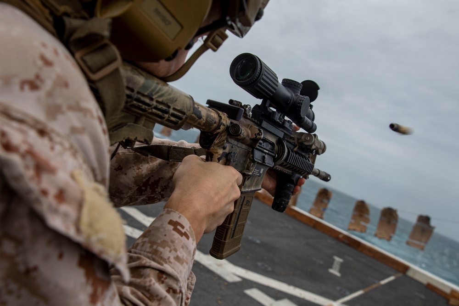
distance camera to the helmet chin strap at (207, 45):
0.59 m
